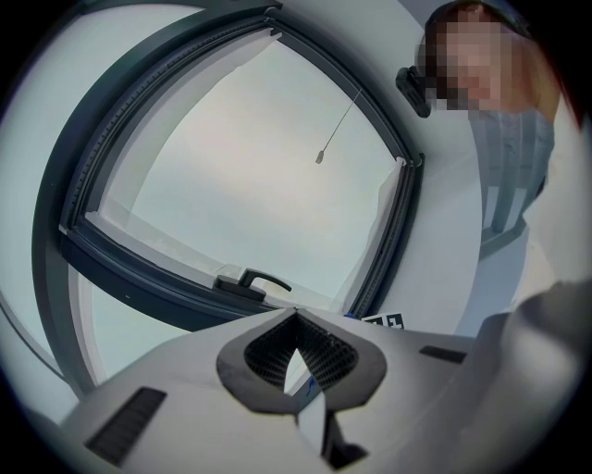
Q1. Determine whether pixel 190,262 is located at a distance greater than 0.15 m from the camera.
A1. yes

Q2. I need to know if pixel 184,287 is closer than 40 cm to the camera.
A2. yes

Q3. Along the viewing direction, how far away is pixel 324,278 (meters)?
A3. 0.419 m

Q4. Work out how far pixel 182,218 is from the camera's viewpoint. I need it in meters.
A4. 0.242 m

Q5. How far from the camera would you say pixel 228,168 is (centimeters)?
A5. 26.6 cm

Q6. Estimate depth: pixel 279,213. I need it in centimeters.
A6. 33.0 cm

